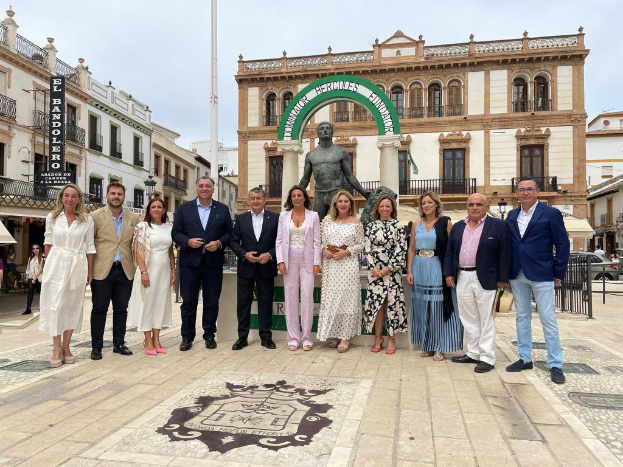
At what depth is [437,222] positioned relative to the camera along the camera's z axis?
4.80 meters

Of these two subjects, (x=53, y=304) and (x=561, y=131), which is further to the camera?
(x=561, y=131)

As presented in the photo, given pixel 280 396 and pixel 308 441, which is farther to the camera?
pixel 280 396

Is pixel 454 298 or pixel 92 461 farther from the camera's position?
pixel 454 298

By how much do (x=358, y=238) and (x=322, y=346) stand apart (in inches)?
54.3

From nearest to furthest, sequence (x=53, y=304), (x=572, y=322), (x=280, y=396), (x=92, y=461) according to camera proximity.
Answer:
(x=92, y=461)
(x=280, y=396)
(x=53, y=304)
(x=572, y=322)

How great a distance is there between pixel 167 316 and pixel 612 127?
4771 centimetres

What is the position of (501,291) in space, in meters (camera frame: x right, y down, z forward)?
(1.88, 0.58, 4.46)

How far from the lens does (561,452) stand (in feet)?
8.60

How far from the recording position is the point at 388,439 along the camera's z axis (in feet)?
9.09

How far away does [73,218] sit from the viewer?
4672 mm

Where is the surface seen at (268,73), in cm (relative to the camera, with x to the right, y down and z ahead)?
(-237, -882, 2480)

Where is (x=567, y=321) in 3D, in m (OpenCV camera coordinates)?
(4.85, 1.66, 8.50)

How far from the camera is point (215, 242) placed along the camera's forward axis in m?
5.11

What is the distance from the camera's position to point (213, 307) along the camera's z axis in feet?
17.6

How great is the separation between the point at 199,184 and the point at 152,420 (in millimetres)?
2837

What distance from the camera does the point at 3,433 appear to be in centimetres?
287

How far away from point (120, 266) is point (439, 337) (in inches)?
140

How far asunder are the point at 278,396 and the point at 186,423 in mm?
767

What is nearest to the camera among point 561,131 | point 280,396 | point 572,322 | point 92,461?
point 92,461

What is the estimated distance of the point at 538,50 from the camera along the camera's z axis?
22.4 meters

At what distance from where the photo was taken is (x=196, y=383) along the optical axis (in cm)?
391

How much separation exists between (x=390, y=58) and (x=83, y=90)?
1590cm
